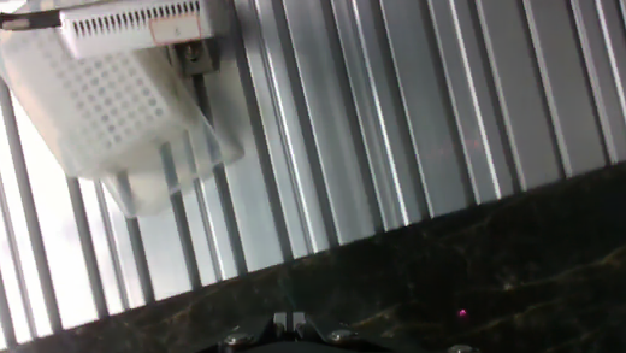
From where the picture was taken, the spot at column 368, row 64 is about 44.5 centimetres away.
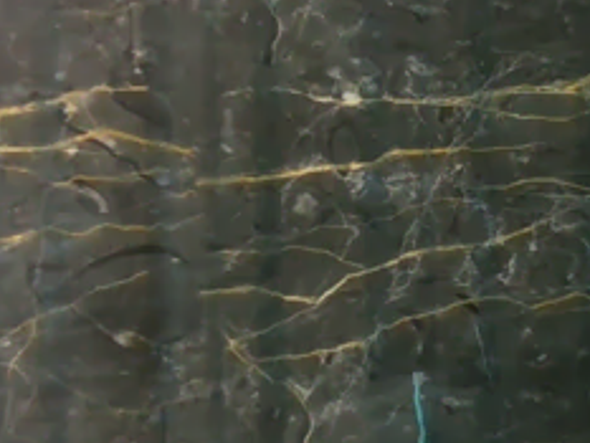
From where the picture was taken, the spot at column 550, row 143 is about 41.7 centimetres away.
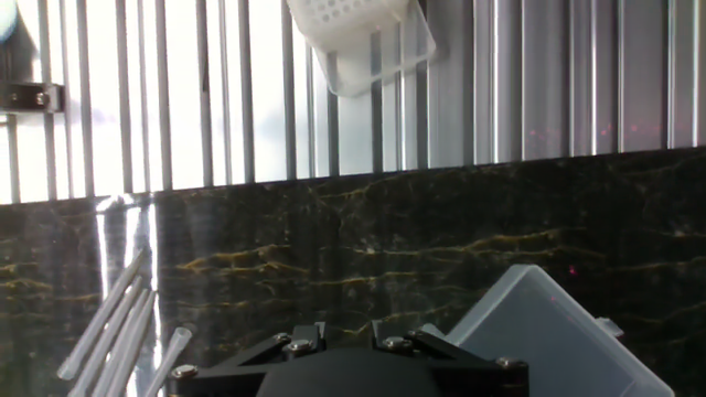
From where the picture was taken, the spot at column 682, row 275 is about 41.7 centimetres away.
